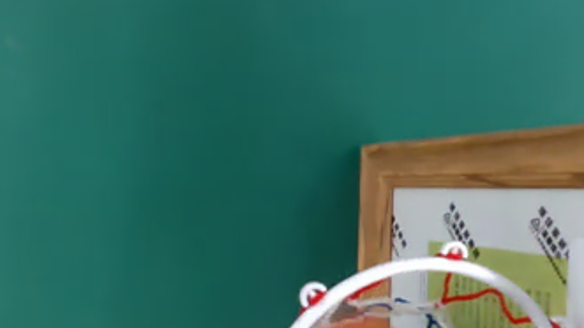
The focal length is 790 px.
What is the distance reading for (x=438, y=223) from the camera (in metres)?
0.48

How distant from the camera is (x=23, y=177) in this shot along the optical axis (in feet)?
1.82

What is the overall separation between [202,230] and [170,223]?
0.02 m

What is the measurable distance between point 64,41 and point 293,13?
15.2cm

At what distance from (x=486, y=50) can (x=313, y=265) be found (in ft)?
0.64

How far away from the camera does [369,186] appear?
542 millimetres

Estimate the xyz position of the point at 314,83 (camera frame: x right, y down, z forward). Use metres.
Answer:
(0.016, -0.055, 0.559)

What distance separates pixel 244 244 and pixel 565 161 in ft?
0.83

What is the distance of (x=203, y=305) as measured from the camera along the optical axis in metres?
0.55

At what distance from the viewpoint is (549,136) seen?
1.236ft

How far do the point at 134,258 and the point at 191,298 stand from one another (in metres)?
0.05

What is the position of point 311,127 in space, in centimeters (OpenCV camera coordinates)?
(1.4, -2.5, 55.8)

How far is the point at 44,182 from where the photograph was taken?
0.55 meters

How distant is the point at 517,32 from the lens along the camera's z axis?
56.3 centimetres

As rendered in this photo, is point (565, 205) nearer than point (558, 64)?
Yes

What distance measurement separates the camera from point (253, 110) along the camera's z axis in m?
0.56

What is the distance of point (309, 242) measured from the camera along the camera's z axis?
21.87 inches

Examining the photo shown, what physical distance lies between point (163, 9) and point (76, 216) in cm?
15.0

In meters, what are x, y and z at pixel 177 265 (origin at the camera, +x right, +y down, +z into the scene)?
(-0.078, 0.070, 0.553)

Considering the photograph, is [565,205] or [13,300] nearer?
[565,205]

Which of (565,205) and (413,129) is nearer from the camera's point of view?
(565,205)
